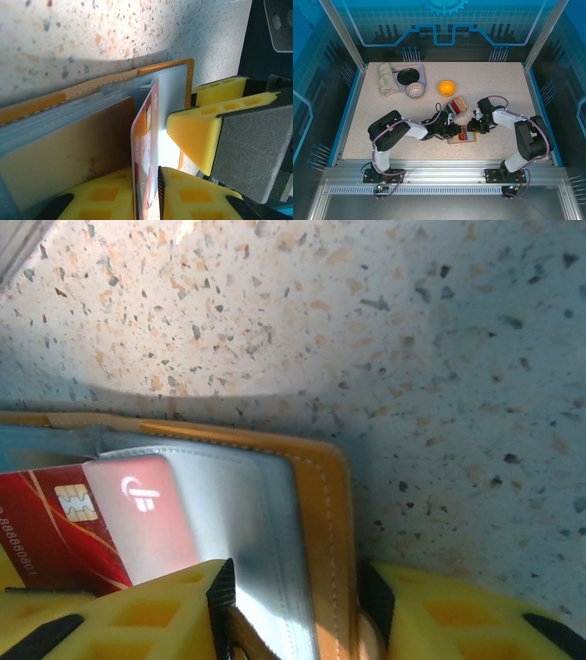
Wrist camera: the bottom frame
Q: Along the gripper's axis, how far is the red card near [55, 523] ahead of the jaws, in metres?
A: 0.018 meters
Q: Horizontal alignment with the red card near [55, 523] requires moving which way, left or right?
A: left
